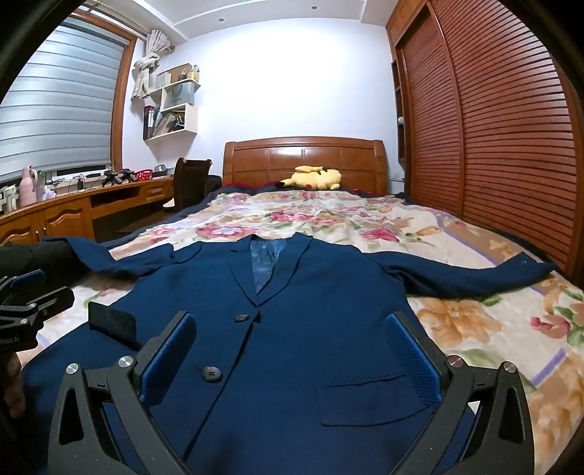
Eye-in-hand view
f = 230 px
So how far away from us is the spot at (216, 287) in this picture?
Maybe 363mm.
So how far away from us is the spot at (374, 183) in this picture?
Maybe 1741mm.
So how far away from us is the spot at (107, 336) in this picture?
Maybe 196mm.
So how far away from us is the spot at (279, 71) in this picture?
Maybe 1649mm.
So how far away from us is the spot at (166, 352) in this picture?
Maybe 74mm.
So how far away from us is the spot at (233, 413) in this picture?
Maybe 134mm.
